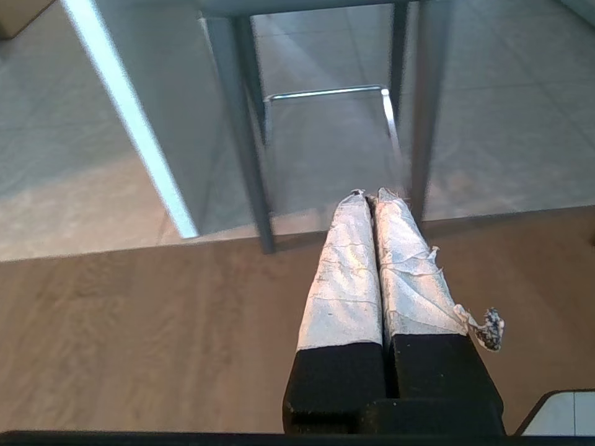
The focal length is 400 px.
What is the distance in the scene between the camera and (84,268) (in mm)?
1010

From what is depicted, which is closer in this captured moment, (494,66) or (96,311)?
(96,311)

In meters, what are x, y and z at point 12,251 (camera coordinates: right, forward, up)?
(-0.724, 1.082, -0.072)

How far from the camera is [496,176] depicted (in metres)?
1.06

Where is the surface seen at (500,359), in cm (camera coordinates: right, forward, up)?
(39.1, 73.2, -26.3)

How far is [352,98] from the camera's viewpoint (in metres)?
1.41

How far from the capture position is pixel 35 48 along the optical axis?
198.6cm

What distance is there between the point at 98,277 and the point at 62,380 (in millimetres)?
244

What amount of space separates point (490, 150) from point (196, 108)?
84.8cm

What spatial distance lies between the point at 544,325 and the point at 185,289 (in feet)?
2.53

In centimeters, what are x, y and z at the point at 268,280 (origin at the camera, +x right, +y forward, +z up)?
(-6.4, 92.1, -13.1)

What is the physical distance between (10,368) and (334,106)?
1132 mm

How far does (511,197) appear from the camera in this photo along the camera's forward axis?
1.00 metres

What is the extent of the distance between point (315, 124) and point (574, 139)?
79.9 cm

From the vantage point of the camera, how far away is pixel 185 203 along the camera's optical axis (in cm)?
96.1

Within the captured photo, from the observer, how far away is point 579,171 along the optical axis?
1.04m

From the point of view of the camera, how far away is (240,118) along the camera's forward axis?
701mm

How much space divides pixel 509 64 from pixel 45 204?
1.65 meters

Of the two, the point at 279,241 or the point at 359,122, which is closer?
the point at 279,241

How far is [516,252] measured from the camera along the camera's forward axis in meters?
0.89

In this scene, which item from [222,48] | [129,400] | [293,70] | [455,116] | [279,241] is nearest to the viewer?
[222,48]

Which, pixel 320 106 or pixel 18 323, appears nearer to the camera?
pixel 18 323

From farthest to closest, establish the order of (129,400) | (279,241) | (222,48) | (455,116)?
1. (455,116)
2. (279,241)
3. (129,400)
4. (222,48)
